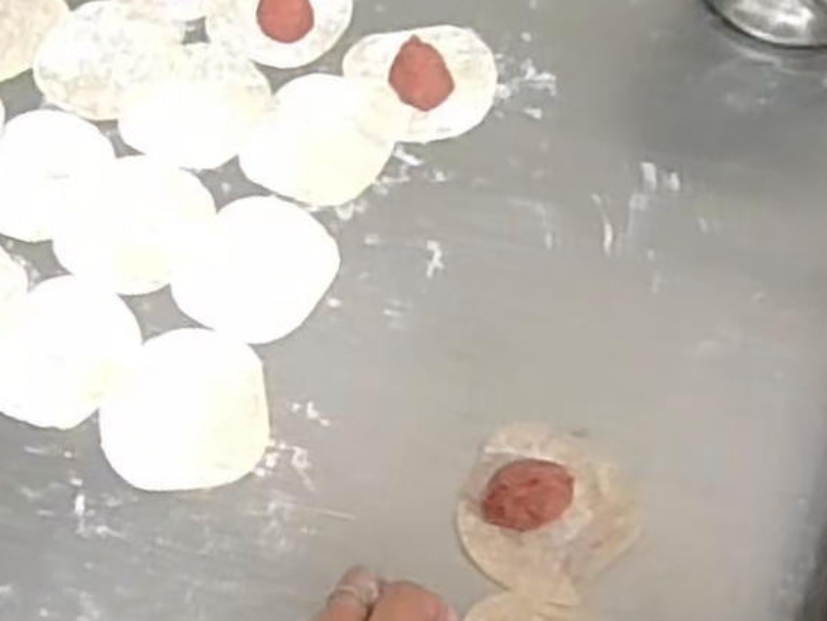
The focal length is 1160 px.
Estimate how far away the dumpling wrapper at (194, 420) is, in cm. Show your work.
Opposite edges: (98, 414), (268, 413)
Real span ≈ 8.3 cm
Span in pixels = √((268 - 98)² + (414 - 413)²) = 170 px
Depth = focal length · real span / span in pixels = 1160 · 8.3 / 170 = 56.6 cm
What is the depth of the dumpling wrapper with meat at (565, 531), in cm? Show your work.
Opposite edges: (473, 466), (632, 541)
Real span ≈ 8.0 cm
Span in pixels = √((632 - 473)² + (541 - 466)²) = 176 px
Depth = focal length · real span / span in pixels = 1160 · 8.0 / 176 = 52.7 cm
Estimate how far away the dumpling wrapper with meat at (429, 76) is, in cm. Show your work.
Opposite edges: (342, 73), (498, 73)
Real span ≈ 8.7 cm
Span in pixels = 498 - 342 = 156 px
Depth = focal length · real span / span in pixels = 1160 · 8.7 / 156 = 64.7 cm
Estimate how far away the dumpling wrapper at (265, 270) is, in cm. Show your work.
Opposite edges: (305, 210), (210, 329)
Real span ≈ 7.9 cm
Span in pixels = √((305 - 210)² + (329 - 210)²) = 152 px
Depth = focal length · real span / span in pixels = 1160 · 7.9 / 152 = 60.3 cm
